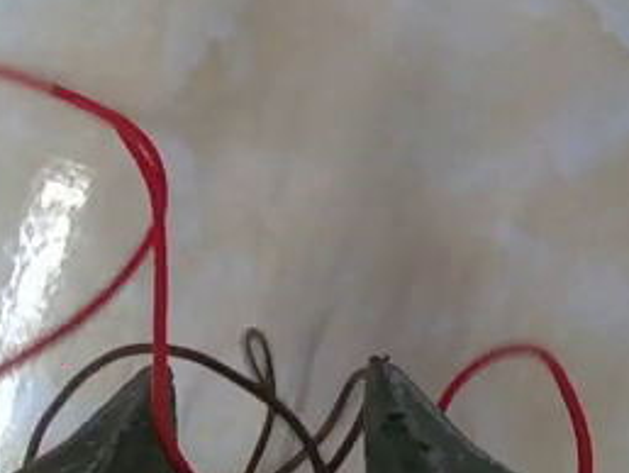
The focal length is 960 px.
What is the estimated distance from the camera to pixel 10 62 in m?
0.21

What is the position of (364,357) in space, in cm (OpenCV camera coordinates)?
(1.0, 2.4, 19.1)

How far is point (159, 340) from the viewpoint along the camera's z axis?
7.77 inches

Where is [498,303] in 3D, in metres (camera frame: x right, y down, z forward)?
(0.036, 0.013, 0.186)

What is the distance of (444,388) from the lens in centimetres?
18.8

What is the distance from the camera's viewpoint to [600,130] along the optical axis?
18.2 centimetres

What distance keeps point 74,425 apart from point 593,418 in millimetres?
107

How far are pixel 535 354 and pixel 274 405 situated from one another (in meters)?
0.05

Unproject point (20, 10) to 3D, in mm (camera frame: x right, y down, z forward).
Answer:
(-63, -49, 205)

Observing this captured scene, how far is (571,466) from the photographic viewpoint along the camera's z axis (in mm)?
183

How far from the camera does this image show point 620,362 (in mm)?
182

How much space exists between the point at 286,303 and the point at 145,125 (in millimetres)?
48

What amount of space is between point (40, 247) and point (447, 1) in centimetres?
9.9

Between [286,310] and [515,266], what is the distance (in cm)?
4.6

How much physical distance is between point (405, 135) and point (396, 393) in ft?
0.25

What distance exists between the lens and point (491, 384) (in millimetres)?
186

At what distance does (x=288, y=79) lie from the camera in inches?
7.64

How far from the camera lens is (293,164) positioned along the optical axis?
19.4 centimetres
